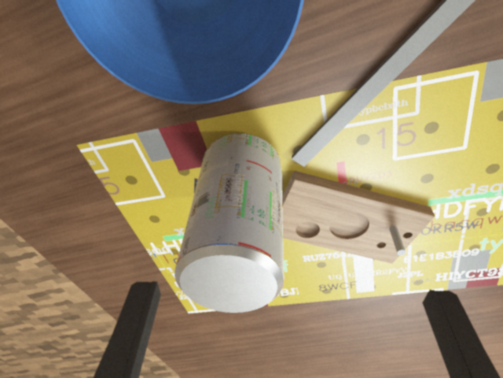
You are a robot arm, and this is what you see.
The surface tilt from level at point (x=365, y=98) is 0 degrees.
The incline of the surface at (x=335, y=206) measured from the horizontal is 0 degrees.
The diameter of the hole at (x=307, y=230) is 0.02 m.
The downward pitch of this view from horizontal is 49 degrees.
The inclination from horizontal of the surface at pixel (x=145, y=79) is 74 degrees.
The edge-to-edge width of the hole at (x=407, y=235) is 0.01 m.
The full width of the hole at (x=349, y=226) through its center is 0.04 m.
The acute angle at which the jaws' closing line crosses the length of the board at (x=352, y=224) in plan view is 16 degrees.
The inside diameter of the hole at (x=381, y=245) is 0.01 m.
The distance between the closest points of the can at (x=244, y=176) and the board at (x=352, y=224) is 0.01 m.
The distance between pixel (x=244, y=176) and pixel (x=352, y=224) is 0.14 m.
